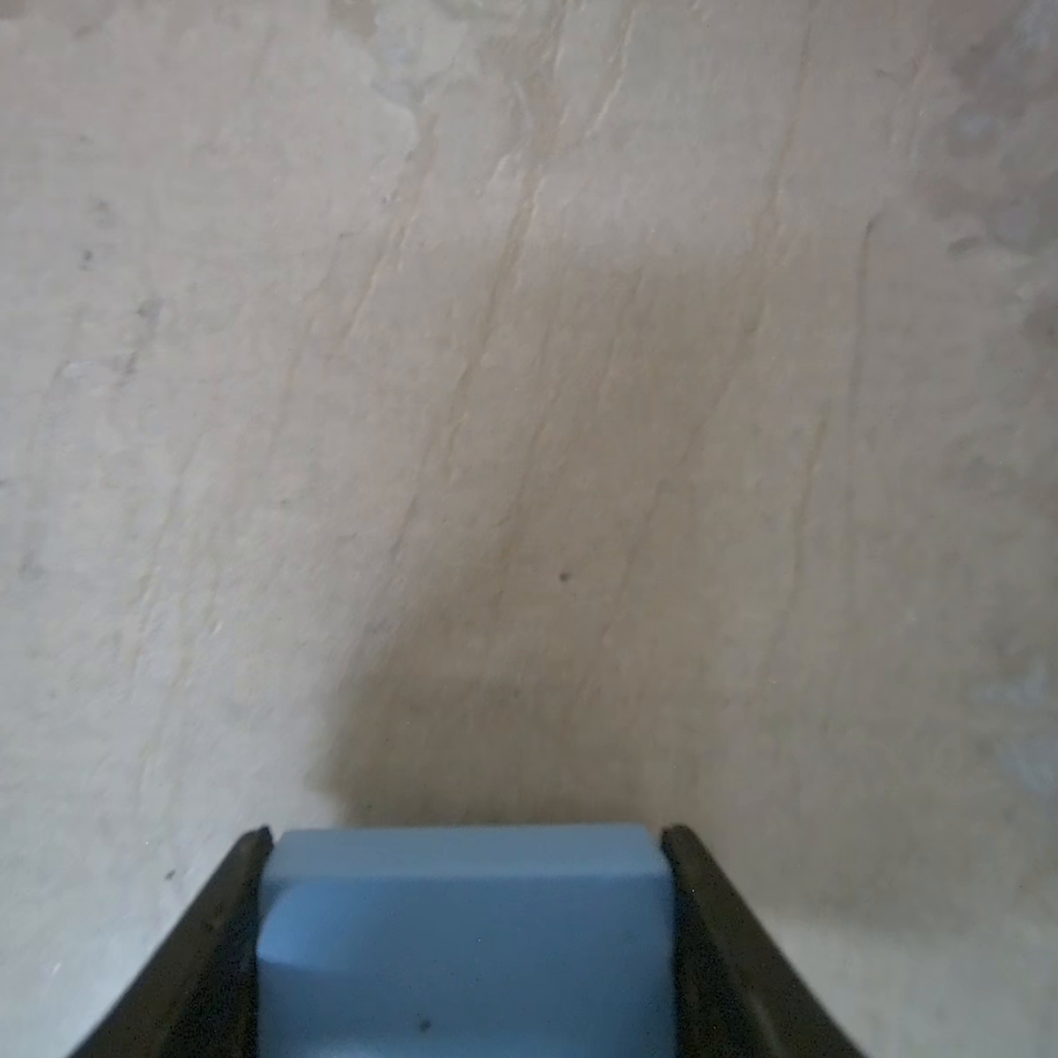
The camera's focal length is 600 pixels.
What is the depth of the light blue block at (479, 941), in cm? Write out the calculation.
Real span: about 5.5 cm
Endpoints: (258, 941), (673, 941)
Apparent span = 673 - 258 = 415 px
Depth = focal length * real span / apparent span = 600 * 5.5 / 415 = 8.0 cm
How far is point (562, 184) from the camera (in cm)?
11.5
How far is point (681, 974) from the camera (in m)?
0.082
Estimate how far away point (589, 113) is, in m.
0.115
